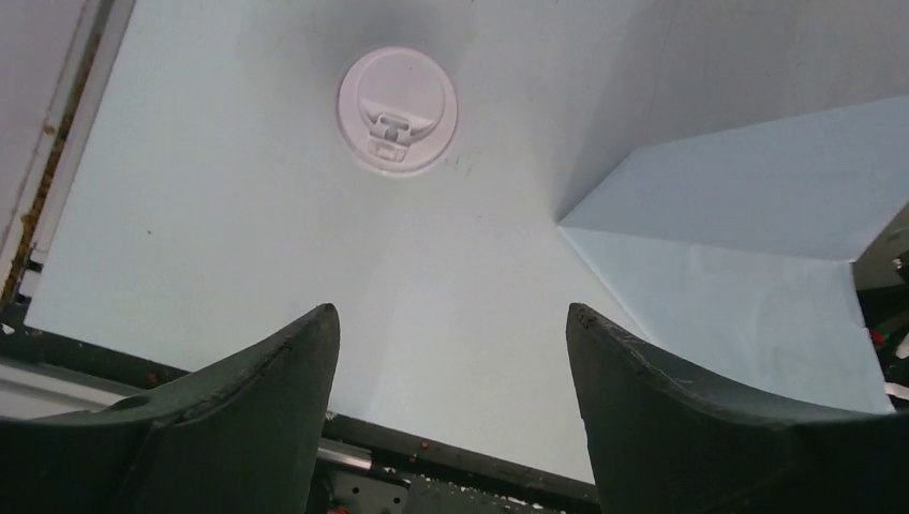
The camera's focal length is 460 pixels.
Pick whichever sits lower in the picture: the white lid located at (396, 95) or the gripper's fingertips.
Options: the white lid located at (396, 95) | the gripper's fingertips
the gripper's fingertips
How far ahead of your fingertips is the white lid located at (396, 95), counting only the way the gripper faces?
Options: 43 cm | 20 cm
20 cm
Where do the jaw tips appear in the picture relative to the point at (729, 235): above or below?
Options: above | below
below
